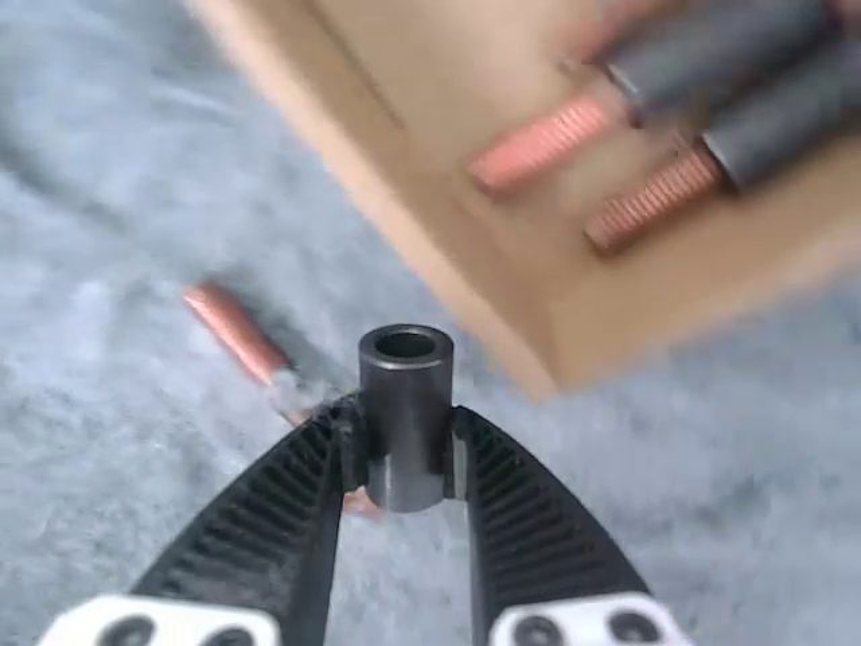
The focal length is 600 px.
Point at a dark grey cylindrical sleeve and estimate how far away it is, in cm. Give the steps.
Pixel: (794, 115)
Endpoints: (775, 82), (814, 145)
Size in the image = √((814 - 775)² + (145 - 82)²) = 74 px
Real size ≈ 1.4 cm
Depth = focal length · real size / size in the image = 600 · 1.4 / 74 = 11.4 cm
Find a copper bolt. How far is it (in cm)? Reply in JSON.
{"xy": [689, 181], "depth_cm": 12.3}
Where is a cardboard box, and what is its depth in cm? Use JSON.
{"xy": [396, 86], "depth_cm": 12.7}
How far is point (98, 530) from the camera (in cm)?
17.4
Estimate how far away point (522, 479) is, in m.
0.105
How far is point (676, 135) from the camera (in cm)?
12.9
